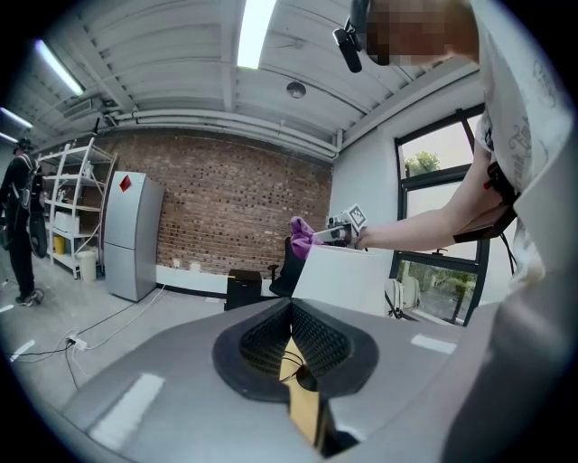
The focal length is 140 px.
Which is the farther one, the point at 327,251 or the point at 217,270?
the point at 217,270

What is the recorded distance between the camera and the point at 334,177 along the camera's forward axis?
2323mm

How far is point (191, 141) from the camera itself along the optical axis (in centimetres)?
163.1

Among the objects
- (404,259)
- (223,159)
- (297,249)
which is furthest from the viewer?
(223,159)

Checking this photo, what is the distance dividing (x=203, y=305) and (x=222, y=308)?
265mm

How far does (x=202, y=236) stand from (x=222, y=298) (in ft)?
3.156

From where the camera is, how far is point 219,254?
1826 millimetres

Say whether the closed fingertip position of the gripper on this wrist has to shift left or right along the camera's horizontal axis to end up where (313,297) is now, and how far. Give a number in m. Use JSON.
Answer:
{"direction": "right", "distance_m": 0.035}

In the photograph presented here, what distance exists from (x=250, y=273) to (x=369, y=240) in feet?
5.672

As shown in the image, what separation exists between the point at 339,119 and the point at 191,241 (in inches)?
112.26

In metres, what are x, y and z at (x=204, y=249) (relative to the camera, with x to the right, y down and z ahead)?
(-1.193, 0.266, 1.762)

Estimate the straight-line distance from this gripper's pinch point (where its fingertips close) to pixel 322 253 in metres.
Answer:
0.136

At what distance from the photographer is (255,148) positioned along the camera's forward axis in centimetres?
194.9

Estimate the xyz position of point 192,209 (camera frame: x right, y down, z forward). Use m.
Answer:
(-1.354, -0.301, 1.698)

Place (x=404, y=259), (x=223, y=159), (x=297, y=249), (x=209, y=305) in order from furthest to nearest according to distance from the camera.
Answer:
(x=223, y=159)
(x=209, y=305)
(x=404, y=259)
(x=297, y=249)

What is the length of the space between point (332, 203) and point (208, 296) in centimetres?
250.2

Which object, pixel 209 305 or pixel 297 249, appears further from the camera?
pixel 209 305

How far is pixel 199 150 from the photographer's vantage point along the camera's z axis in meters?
1.684

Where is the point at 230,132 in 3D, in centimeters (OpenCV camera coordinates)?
(-89.8, -153.5, 177.2)

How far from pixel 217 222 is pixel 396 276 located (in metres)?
2.406

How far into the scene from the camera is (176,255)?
163.1cm

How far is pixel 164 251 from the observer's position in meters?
1.570

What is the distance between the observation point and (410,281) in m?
1.160

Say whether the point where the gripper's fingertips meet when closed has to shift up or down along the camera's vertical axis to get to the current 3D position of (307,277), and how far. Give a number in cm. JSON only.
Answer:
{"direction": "down", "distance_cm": 3.3}

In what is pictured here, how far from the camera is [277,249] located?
2.085 m

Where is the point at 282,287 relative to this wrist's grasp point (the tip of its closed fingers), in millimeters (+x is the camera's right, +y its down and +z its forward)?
(-76, 590, 1370)

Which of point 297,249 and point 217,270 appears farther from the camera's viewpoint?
point 217,270
